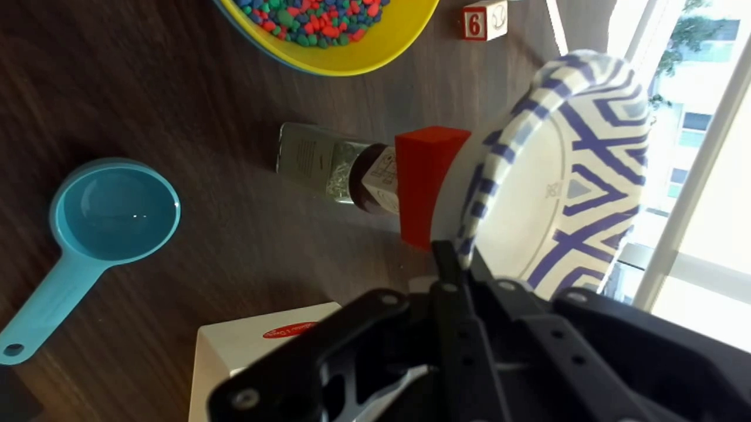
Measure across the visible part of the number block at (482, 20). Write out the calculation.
Real span ~ 4.0 cm
Edges: (462, 20), (507, 20)
Span in the image = 507 - 462 = 45 px
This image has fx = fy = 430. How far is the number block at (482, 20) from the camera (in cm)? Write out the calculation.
Distance = focal length * real span / span in the image = 430 * 4.0 / 45 = 38.2 cm
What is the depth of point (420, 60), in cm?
38.4
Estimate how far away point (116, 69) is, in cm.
24.3
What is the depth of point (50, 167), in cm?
23.8
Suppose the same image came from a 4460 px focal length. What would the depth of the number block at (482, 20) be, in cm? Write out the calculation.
Distance = focal length * real span / span in the image = 4460 * 4.0 / 45 = 396.4 cm
